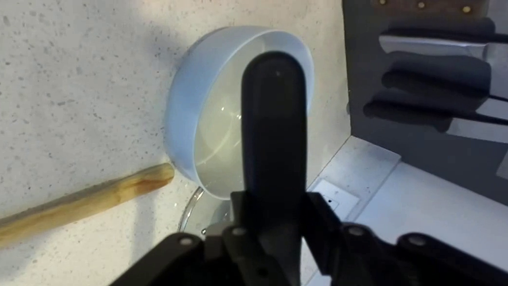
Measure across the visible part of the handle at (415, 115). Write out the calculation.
True size ≈ 12.6 cm
Edge pixels: (365, 105), (450, 123)
Size in pixels = √((450 − 365)² + (123 − 105)²) = 87 px
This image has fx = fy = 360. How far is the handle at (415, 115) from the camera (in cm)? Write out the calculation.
Depth = focal length × true size / size in pixels = 360 × 12.6 / 87 = 52.1 cm
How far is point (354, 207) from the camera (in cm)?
63.1
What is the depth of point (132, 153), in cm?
35.1
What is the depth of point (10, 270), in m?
0.311
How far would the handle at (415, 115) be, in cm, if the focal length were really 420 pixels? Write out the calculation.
Depth = focal length × true size / size in pixels = 420 × 12.6 / 87 = 60.8 cm
